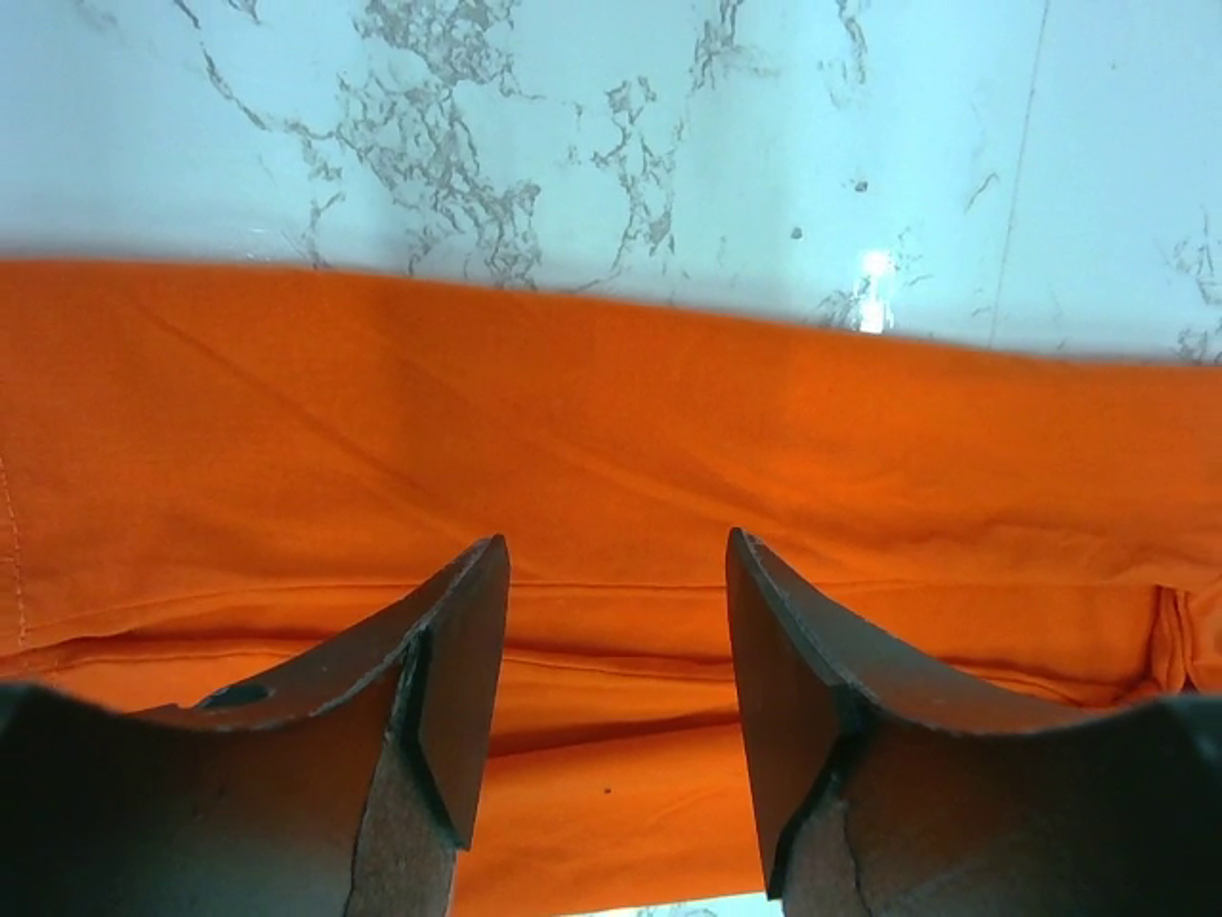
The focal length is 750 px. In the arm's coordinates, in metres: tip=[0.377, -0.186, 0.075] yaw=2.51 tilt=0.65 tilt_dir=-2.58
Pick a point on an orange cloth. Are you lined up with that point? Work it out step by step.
Orange cloth: at (243, 453)
Spot straight below the gripper: (556, 473)
Error right in the image ≈ -0.078 m
Error up in the image ≈ 0.011 m
Image right, in the arm's axes = (cos(yaw), sin(yaw)) = (cos(2.51), sin(2.51)) = (-0.807, 0.590)
Image up, in the arm's axes = (-sin(yaw), cos(yaw)) = (-0.590, -0.807)
Move = error right × image right + error up × image up = -0.078 × (-0.807, 0.590) + 0.011 × (-0.590, -0.807) = (0.056, -0.055) m
New position = tip + move = (0.377, -0.186) + (0.056, -0.055) = (0.433, -0.241) m
Distance to move = √(0.056² + (-0.055)²) = 0.078 m
Lined up (within 0.02 m)? 0.078 ≥ 0.02, so no
